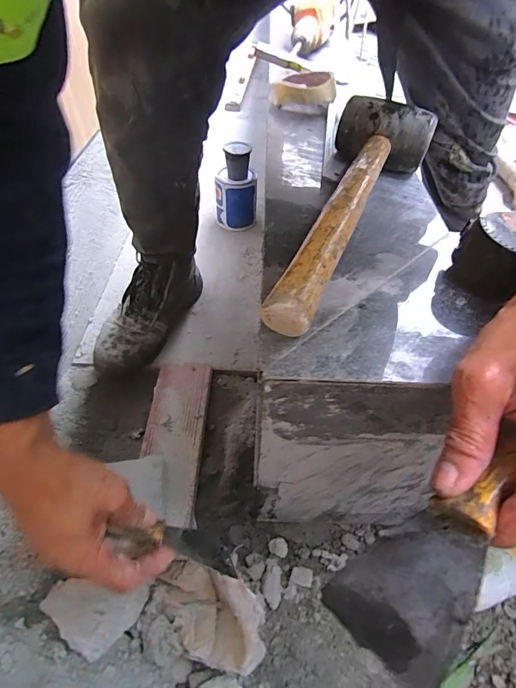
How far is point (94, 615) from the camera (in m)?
0.395
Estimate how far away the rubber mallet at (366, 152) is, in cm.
32.2
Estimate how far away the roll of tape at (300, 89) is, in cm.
54.3
